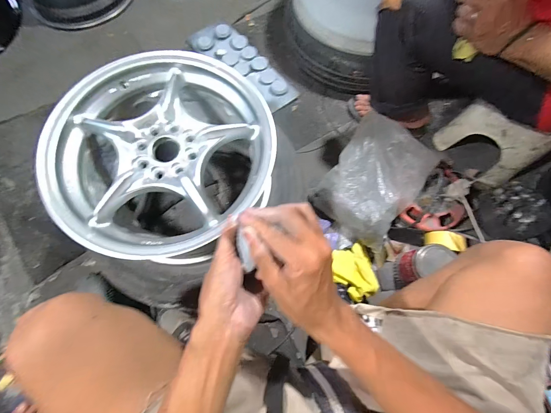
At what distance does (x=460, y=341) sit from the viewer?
33.5 centimetres

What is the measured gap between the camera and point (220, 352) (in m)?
0.262

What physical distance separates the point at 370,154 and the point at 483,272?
40.8 centimetres

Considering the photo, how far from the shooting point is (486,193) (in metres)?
0.747

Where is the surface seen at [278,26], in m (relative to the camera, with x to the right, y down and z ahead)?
(0.010, -0.678, 0.995)

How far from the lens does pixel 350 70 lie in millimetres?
812

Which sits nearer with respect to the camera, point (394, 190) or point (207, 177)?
point (394, 190)

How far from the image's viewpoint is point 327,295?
10.74 inches

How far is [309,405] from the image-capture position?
0.311m

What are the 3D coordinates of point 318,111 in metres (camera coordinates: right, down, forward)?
(0.148, -0.326, 0.901)

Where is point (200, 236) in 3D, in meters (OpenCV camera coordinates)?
(-0.128, 0.050, 0.449)

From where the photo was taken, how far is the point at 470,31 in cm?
45.3

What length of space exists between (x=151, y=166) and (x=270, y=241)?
32.6 cm

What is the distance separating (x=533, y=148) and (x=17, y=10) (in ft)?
6.299

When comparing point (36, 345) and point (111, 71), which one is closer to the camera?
point (36, 345)

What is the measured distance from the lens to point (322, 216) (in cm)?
77.1

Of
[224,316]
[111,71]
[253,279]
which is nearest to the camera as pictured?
[224,316]

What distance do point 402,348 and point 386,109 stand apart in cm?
61.3

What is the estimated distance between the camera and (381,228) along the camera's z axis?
67.4cm

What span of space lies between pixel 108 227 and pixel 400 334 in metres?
0.509

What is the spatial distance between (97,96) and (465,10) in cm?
67.7

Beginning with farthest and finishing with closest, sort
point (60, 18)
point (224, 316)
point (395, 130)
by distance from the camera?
point (60, 18), point (395, 130), point (224, 316)

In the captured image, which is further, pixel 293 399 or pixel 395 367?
pixel 293 399
